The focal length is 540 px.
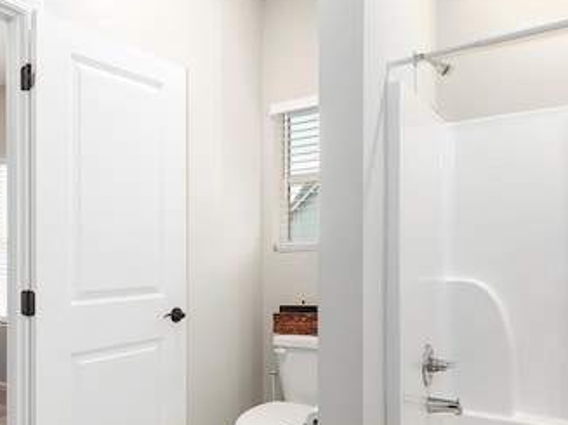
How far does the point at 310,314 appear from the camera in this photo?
277 cm

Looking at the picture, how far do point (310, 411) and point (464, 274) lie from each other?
961mm

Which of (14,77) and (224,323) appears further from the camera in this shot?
(224,323)

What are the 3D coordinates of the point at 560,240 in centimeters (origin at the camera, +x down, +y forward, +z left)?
(13, 238, -119)

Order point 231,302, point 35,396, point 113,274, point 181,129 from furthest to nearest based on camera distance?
point 231,302
point 181,129
point 113,274
point 35,396

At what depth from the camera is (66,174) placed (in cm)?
195

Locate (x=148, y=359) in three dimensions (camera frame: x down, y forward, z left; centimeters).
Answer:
(63, 223, 58)

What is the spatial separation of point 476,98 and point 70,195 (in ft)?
6.49

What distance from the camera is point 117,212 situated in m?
2.13

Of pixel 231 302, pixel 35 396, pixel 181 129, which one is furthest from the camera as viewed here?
pixel 231 302

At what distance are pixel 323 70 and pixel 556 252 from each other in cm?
130

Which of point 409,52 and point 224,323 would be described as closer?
point 409,52

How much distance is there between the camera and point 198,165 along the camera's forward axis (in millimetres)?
2755

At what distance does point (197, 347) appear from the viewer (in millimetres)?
2663

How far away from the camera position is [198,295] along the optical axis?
2.70 metres

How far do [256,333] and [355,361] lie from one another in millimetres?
1408

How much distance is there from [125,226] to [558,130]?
1875 millimetres

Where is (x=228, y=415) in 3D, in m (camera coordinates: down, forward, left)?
(1.11, 2.86, 0.31)

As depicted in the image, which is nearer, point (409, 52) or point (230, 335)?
point (409, 52)

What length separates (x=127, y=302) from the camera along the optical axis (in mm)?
2148

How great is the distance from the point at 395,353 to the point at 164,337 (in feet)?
3.30

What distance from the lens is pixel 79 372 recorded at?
1938 millimetres

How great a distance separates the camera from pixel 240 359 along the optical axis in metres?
2.99
